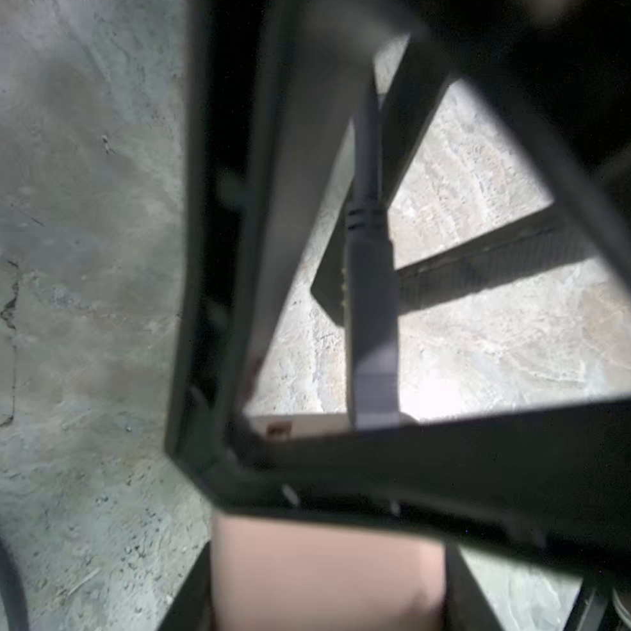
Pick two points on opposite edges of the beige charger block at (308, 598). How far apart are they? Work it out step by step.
Physical size ≈ 4.0 cm
Opposite edges: (212, 598), (444, 600)
Apparent size = sqrt((444 - 212)^2 + (600 - 598)^2) = 232 px
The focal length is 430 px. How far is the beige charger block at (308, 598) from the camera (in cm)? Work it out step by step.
Distance from the camera = focal length * physical size / apparent size = 430 * 4.0 / 232 = 7.4 cm
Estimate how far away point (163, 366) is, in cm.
16.0
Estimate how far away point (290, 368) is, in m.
0.168
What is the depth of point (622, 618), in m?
0.177
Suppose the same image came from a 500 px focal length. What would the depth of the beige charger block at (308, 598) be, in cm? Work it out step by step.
Distance from the camera = focal length * physical size / apparent size = 500 * 4.0 / 232 = 8.6 cm
